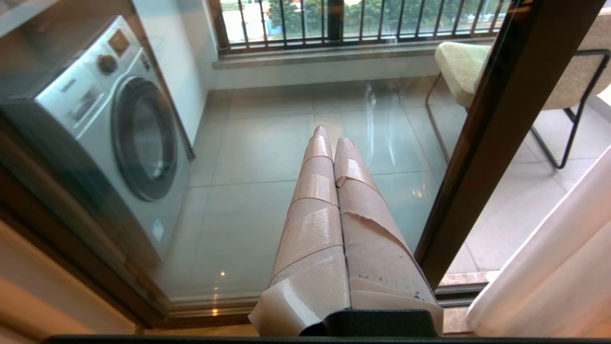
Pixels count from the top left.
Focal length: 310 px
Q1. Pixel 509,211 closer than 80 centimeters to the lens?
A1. no

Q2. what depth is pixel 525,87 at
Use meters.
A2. Close to 0.373 meters.

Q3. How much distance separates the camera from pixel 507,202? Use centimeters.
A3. 139.5 centimeters.

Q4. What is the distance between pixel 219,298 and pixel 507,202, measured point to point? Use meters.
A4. They're about 1.301 meters apart.

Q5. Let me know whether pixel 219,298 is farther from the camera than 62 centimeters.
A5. yes

